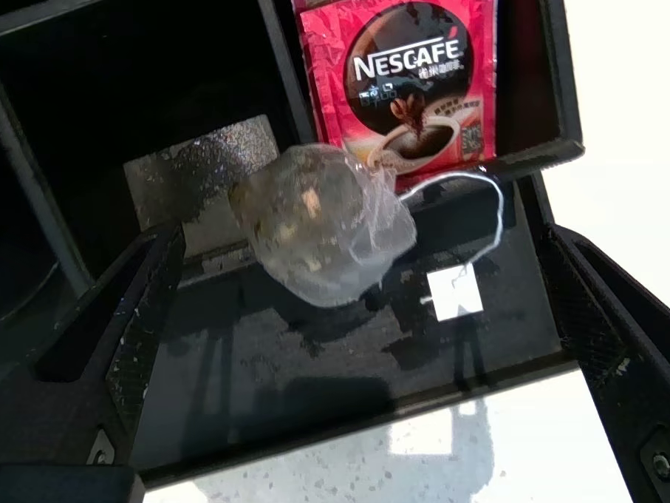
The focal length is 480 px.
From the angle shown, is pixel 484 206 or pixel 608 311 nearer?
pixel 608 311

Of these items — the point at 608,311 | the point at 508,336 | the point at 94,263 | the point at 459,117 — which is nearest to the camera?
the point at 608,311

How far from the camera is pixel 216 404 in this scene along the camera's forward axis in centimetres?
20.9

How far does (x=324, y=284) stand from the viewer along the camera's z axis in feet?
0.442

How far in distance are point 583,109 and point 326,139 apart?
4.86 inches

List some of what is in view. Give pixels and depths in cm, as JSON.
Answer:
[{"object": "red coffee sachet", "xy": [407, 78], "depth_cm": 17.0}, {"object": "tea bag", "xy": [322, 224], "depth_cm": 12.7}, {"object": "square tag", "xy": [456, 291], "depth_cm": 21.3}]

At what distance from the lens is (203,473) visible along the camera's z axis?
205mm

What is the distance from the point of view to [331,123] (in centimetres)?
17.8

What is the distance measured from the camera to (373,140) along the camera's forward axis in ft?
0.597

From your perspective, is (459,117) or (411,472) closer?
(459,117)

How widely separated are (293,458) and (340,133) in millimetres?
142

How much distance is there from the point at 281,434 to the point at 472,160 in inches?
5.63

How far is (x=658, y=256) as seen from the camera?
0.729 ft

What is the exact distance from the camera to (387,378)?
0.696ft

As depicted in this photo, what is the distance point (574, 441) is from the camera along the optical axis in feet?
0.721

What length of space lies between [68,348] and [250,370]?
13.5 cm

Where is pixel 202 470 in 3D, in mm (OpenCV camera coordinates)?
(-58, 96, 205)

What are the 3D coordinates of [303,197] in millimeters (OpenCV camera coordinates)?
(-8, -14, 128)
